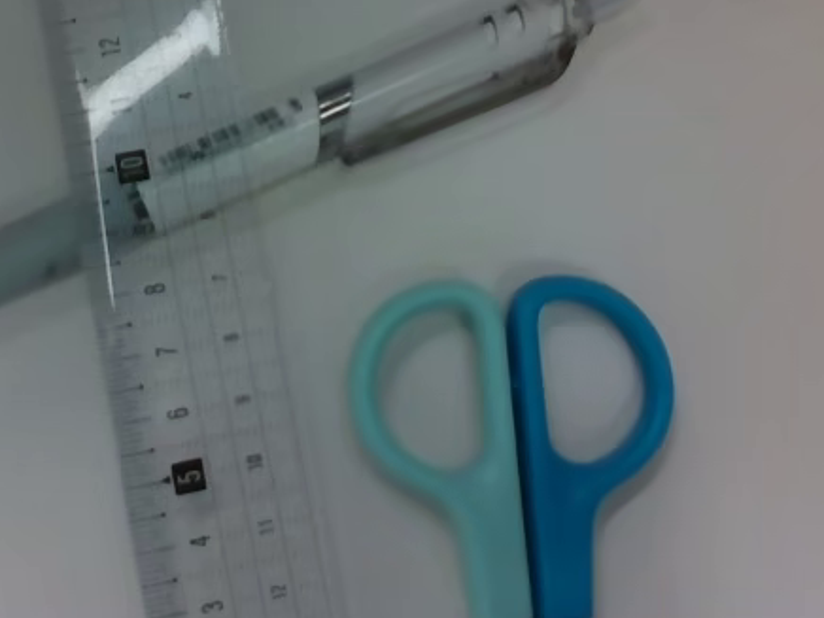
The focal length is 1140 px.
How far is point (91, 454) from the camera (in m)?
0.182
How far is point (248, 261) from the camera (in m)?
0.189
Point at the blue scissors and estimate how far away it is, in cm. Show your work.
Location: (530, 577)
Endpoints: (372, 455), (656, 449)
Size in the image = sqrt((656 - 372)^2 + (455 - 449)^2) = 284 px
True size: about 4.5 cm
Distance = focal length * true size / size in the image = 1140 * 4.5 / 284 = 18.1 cm
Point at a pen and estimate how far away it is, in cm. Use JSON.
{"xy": [465, 70], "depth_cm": 19.3}
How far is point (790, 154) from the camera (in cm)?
19.9
